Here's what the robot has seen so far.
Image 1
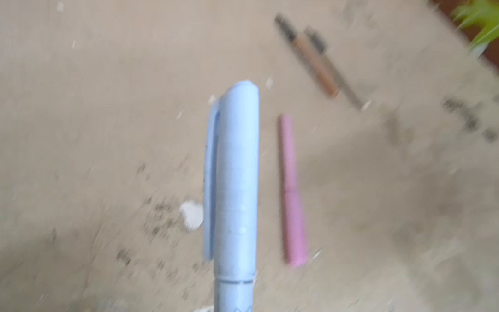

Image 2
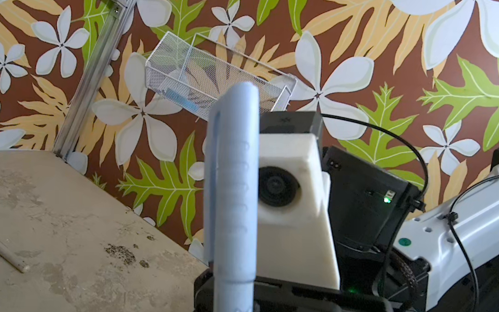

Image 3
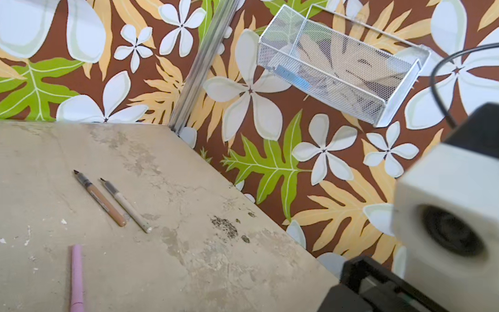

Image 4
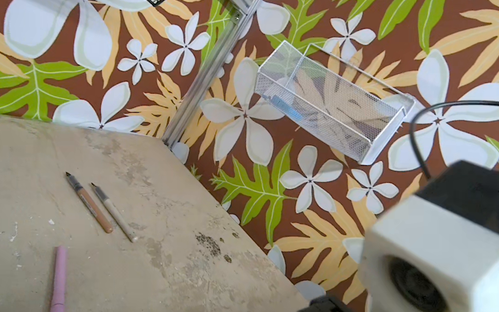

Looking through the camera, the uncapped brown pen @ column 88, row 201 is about 43.9 centimetres away.
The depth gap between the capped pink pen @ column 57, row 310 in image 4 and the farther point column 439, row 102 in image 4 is 34.3 centimetres.
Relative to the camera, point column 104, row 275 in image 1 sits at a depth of 18.6 centimetres.
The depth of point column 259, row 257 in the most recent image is 65.7 centimetres.
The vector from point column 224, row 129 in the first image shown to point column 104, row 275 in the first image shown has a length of 14.5 centimetres.
